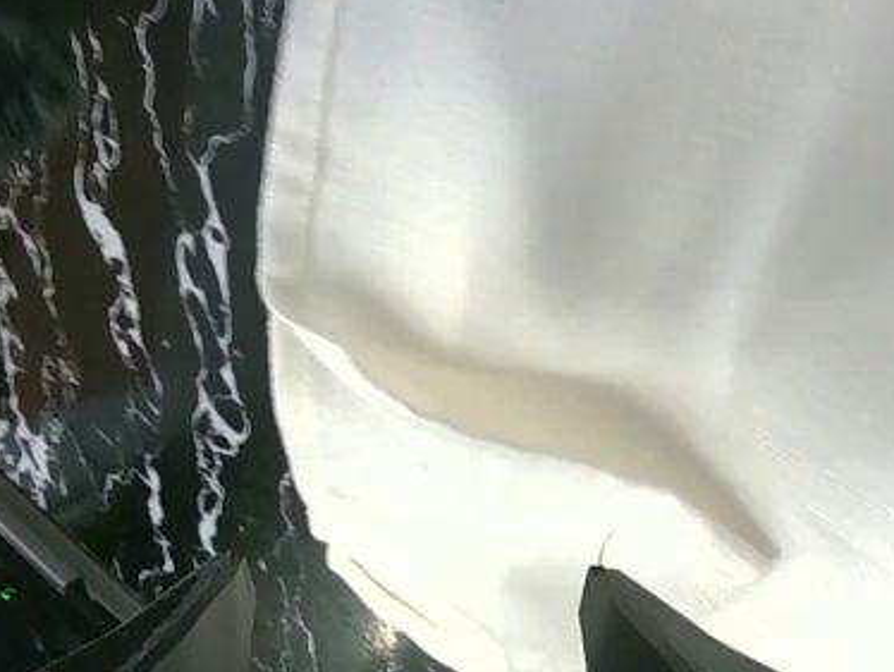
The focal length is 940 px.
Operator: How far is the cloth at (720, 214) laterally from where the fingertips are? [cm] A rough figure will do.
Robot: Right by 6 cm
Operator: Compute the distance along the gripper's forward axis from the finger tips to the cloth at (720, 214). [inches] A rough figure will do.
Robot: 3 in
